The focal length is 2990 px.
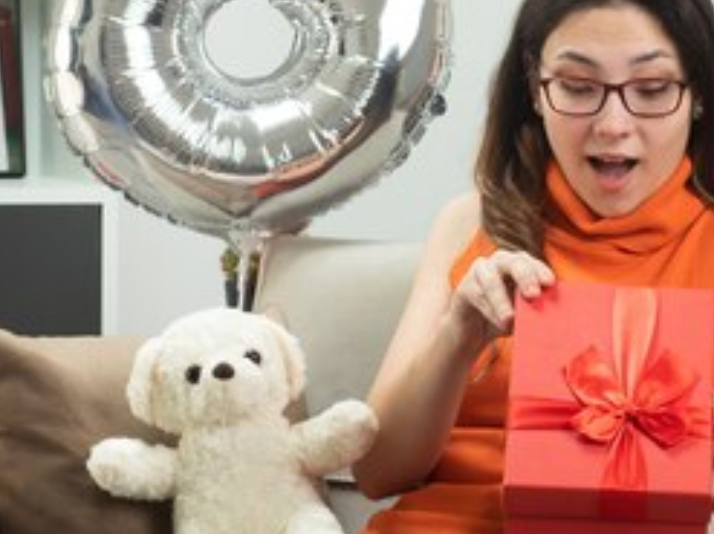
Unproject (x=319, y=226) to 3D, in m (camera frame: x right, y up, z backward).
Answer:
(-0.05, 0.05, -3.97)

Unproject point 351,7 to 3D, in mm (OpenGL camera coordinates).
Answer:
(-6, 257, -2950)

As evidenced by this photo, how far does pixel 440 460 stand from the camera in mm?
2632

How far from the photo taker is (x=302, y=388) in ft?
8.77

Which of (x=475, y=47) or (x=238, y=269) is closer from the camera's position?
(x=238, y=269)

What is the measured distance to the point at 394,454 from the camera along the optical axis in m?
2.61

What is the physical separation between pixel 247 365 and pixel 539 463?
14.1 inches

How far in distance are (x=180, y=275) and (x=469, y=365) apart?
1387 millimetres

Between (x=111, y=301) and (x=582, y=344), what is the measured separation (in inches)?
46.8

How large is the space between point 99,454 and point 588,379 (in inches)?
18.7

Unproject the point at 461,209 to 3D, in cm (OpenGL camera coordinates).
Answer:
(9, 5, -271)

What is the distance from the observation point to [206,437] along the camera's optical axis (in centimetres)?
262

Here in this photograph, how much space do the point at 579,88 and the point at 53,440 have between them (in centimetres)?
55

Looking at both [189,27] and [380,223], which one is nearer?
[189,27]

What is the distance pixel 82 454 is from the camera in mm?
2628

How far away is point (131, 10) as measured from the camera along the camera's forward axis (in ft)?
9.44

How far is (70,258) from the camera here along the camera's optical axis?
11.3 feet

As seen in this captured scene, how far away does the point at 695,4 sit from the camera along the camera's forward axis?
2597 millimetres

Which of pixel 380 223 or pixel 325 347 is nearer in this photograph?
pixel 325 347

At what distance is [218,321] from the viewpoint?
262cm

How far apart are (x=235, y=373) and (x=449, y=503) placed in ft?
0.71
